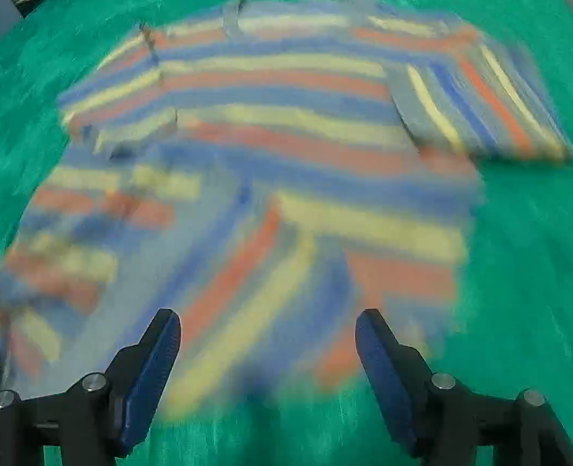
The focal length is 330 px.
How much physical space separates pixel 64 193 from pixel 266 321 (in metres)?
0.215

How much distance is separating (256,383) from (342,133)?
0.172m

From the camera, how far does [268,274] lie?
0.629 feet

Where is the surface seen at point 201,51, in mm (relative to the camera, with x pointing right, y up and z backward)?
(-90, 197, -315)

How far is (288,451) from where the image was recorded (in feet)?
0.459

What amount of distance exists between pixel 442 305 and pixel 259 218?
0.400 feet

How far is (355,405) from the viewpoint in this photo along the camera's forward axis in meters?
0.148

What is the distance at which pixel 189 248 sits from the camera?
207 millimetres

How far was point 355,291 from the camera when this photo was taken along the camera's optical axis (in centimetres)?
17.8

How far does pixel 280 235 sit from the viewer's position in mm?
202

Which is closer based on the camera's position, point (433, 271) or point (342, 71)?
point (433, 271)

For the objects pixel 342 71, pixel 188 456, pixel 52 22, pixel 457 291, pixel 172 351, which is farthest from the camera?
pixel 52 22

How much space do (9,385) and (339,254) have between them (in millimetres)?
264

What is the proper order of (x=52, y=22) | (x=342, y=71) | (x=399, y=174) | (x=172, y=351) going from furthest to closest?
(x=52, y=22) → (x=342, y=71) → (x=399, y=174) → (x=172, y=351)

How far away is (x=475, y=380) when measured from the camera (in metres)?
0.146

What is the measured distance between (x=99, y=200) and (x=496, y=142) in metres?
0.301

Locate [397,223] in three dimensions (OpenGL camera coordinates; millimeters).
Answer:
(67, 6, -192)

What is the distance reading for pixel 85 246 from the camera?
21.7cm

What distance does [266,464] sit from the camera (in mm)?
138

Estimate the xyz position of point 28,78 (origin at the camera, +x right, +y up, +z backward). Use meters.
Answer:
(-0.464, 0.284, -0.422)

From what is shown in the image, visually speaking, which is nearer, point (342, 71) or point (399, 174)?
point (399, 174)

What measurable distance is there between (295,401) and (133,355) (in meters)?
0.099

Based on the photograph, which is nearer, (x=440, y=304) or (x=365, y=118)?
(x=440, y=304)
